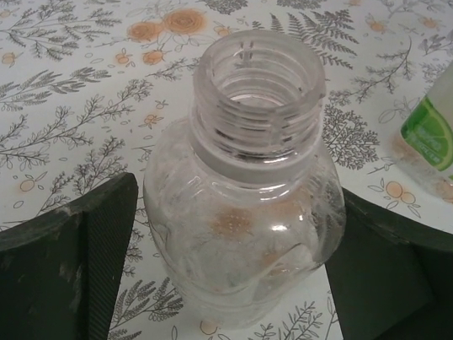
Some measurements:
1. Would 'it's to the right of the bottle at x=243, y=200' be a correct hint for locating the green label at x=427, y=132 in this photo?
yes
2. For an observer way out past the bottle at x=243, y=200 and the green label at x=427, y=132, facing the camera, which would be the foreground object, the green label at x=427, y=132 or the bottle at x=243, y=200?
the green label
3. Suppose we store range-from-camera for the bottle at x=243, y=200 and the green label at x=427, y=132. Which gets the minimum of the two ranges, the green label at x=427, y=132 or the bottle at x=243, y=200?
the bottle
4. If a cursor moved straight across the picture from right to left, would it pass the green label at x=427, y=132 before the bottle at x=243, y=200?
yes
